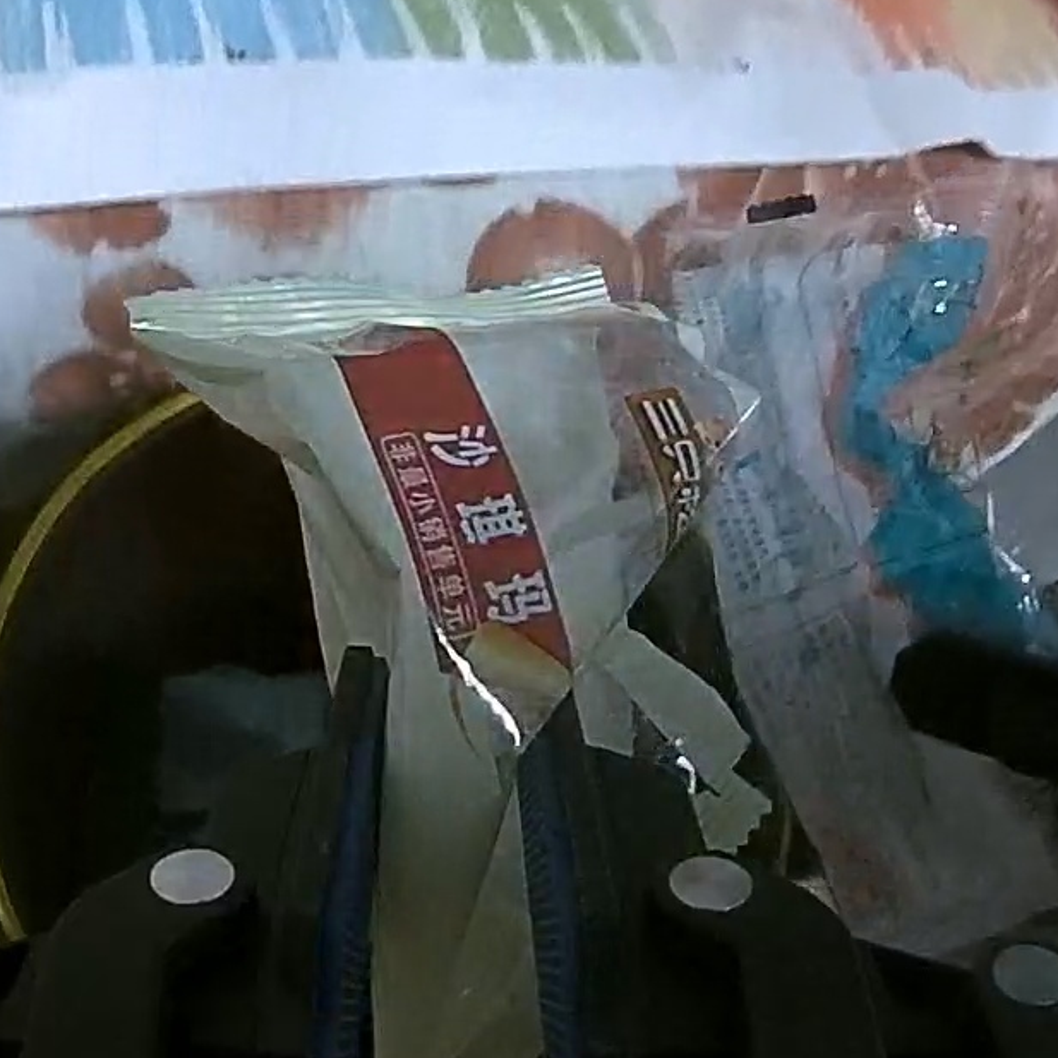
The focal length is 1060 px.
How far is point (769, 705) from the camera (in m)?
0.185
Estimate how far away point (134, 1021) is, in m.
0.062
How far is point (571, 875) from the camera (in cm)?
8.0
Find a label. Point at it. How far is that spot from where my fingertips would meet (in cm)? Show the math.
Where the fingertips would meet: at (453, 704), depth ≈ 13.1 cm
Label: at (453, 482), depth ≈ 11.0 cm
Ahead = object depth − fingertip depth = 11.0 − 13.1 = -2.1 cm
Right of the fingertips ≈ 0.0 cm
Down from the fingertips ≈ -2.9 cm
Straight-line distance = √(ahead² + right² + down²) = √((-2.1)² + 0.0² + (-2.9)²) = 3.6 cm
